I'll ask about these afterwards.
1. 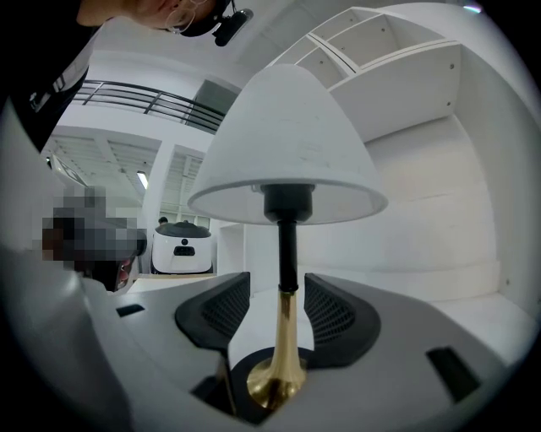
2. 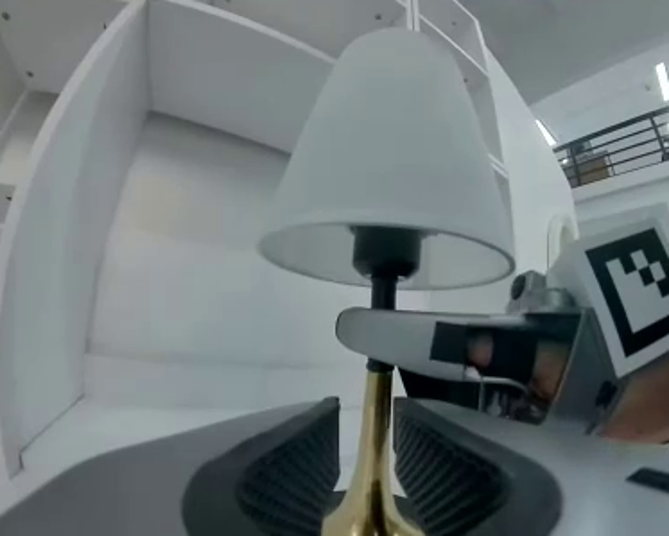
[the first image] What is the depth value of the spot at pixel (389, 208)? The depth of the spot at pixel (389, 208) is 29.0 cm.
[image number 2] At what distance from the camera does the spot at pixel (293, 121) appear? Measured from the camera, the spot at pixel (293, 121) is 43.0 cm away.
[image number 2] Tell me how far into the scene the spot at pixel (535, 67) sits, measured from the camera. From the lens, the spot at pixel (535, 67) is about 312.7 cm away.
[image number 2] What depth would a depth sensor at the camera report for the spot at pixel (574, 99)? The photo places the spot at pixel (574, 99) at a depth of 301.9 cm.
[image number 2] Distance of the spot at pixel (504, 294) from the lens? The range from the camera to the spot at pixel (504, 294) is 45.9 cm.
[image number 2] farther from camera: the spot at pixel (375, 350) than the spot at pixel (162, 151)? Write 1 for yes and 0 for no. 0
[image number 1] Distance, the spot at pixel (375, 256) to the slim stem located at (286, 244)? The 3D distance between the spot at pixel (375, 256) and the slim stem located at (286, 244) comes to 36.3 cm.
